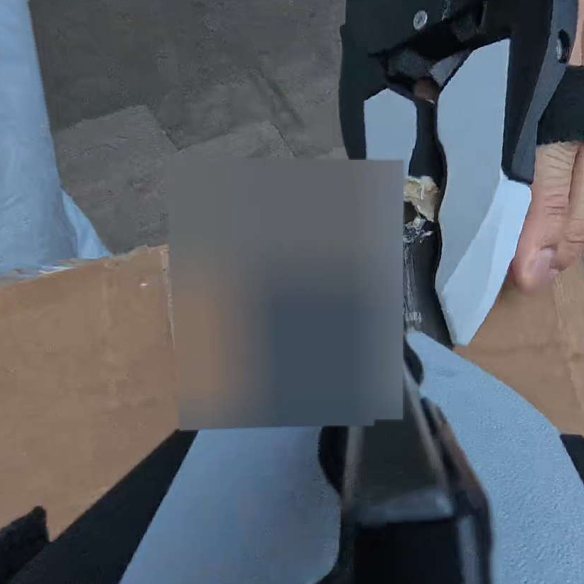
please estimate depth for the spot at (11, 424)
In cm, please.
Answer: 20.4 centimeters
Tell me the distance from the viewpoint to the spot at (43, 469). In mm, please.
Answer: 199 millimeters
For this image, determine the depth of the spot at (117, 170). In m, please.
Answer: 1.681 meters
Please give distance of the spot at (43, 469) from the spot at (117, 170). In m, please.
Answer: 1.562 meters
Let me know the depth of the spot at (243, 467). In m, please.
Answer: 0.086 meters
